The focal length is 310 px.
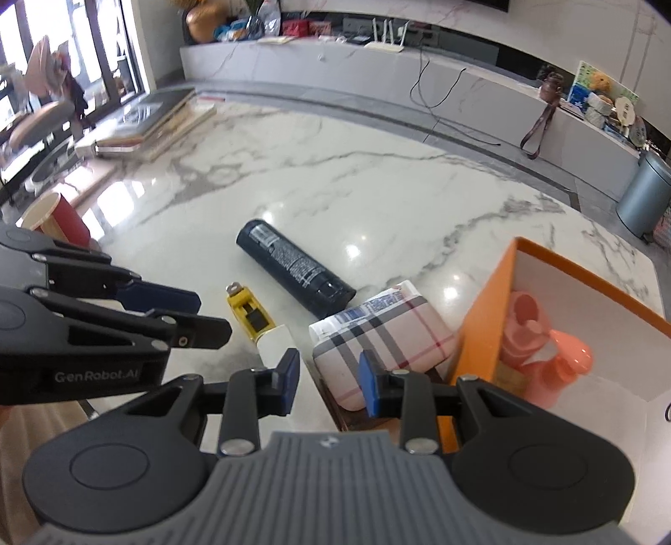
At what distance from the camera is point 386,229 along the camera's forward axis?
0.36 m

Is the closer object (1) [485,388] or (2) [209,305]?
(1) [485,388]

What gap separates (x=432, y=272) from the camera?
0.32m

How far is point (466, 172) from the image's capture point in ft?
1.43

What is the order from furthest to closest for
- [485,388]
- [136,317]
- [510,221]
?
[510,221] > [136,317] > [485,388]

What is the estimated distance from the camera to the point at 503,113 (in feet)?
3.96

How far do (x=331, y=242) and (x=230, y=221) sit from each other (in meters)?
0.13

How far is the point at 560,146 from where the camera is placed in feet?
3.76

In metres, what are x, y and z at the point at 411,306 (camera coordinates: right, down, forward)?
(0.064, 0.019, 0.243)

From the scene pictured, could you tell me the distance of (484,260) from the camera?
33.0 cm

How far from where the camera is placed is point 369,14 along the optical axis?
1.31m

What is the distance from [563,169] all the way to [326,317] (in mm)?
1647

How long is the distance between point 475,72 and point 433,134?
42.3cm

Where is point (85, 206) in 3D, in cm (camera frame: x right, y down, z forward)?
(-41.9, -13.0, 40.6)

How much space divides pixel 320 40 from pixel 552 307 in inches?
74.40

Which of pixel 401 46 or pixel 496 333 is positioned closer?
pixel 496 333

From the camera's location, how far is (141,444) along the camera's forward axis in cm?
4.9

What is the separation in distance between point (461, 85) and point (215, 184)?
4.601ft

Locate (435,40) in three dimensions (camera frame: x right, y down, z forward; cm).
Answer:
(57.6, -132.7, 127.0)

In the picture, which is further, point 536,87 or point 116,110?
point 116,110

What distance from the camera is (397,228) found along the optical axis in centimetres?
35.8

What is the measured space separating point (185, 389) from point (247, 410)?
0.073ft

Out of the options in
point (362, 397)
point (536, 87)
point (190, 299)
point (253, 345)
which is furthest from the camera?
point (536, 87)
